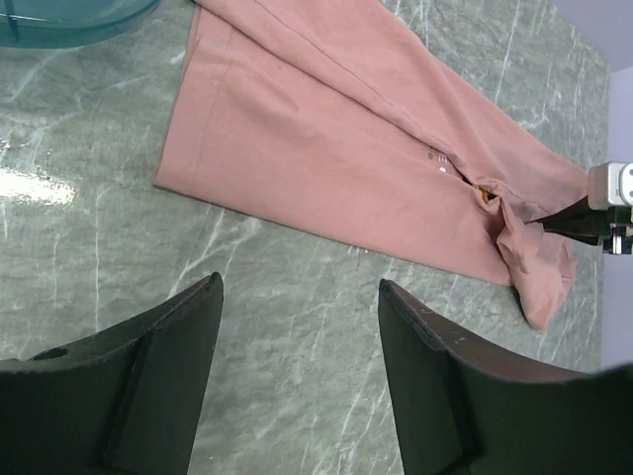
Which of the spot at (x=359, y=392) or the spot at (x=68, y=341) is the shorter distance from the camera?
Comparing how far the spot at (x=359, y=392) and the spot at (x=68, y=341) are from the camera, the nearer is the spot at (x=68, y=341).

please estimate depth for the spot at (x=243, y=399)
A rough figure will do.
The z-distance from the camera to the spot at (x=243, y=399) is 30 centimetres.

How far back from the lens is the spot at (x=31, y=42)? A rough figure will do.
As far as I can tell, the spot at (x=31, y=42) is 17 centimetres from the camera.

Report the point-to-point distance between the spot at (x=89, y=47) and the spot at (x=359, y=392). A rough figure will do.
Measured in 3D, the distance from the spot at (x=89, y=47) to the spot at (x=359, y=392) is 35 centimetres.

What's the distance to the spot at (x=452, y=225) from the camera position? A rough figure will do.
The depth at the spot at (x=452, y=225) is 44 centimetres.

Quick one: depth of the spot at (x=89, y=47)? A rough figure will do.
Relative to the camera, the spot at (x=89, y=47) sits at a depth of 25 centimetres.

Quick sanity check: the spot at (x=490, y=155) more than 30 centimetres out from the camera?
yes

